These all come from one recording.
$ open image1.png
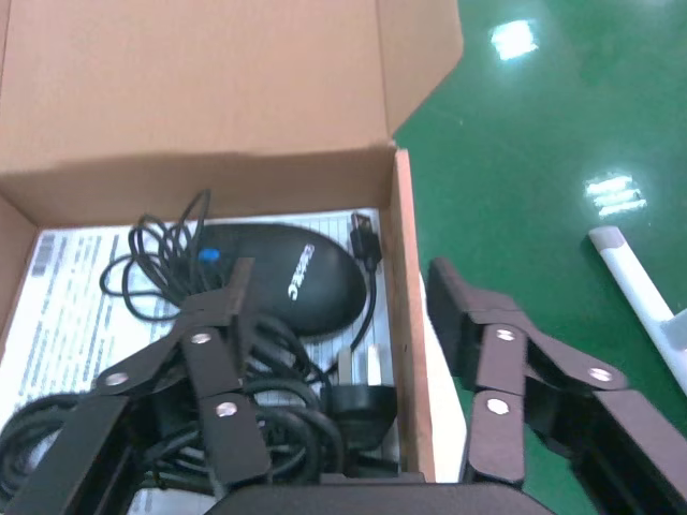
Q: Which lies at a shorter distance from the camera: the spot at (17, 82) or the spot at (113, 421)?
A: The spot at (113, 421).
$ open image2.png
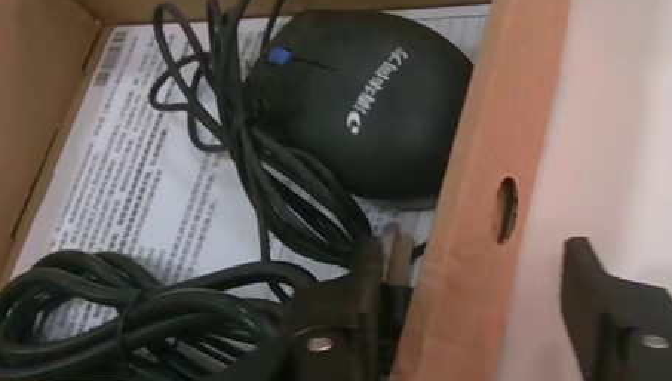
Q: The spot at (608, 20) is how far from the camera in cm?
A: 20.5 cm.
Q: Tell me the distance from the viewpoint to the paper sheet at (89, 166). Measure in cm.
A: 30.9 cm.
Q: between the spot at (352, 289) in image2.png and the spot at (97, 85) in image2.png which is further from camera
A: The spot at (97, 85) in image2.png.
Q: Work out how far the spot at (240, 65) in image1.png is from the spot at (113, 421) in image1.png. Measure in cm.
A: 19.9 cm.
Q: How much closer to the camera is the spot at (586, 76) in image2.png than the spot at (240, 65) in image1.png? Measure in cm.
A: 3.4 cm.
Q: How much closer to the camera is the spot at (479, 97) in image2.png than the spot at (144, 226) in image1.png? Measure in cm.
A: 9.8 cm.
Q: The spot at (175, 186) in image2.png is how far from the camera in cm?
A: 27.8 cm.
